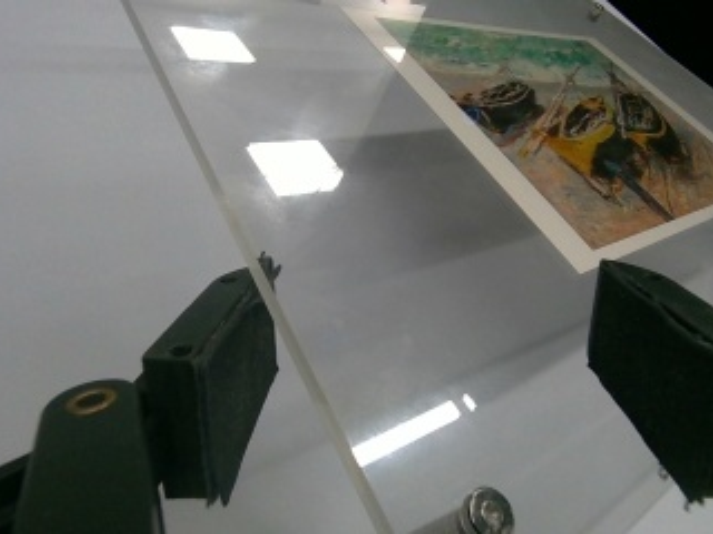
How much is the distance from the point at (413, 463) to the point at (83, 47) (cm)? 21.2
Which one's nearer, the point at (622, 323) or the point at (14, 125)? point at (622, 323)
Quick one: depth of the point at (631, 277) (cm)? 8.6
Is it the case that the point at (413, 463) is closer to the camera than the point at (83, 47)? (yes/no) Yes.
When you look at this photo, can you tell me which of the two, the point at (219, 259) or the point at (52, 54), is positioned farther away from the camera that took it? point at (52, 54)
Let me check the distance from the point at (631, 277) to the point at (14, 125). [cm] 19.8
